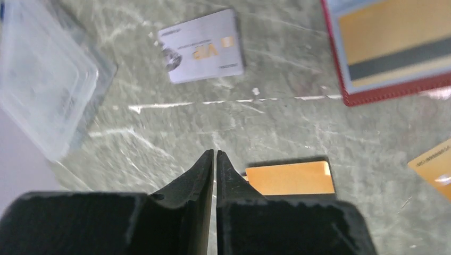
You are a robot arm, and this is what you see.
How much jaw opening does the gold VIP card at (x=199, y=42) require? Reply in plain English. The span of the gold VIP card at (x=199, y=42) from edge to edge is 2.2 in.
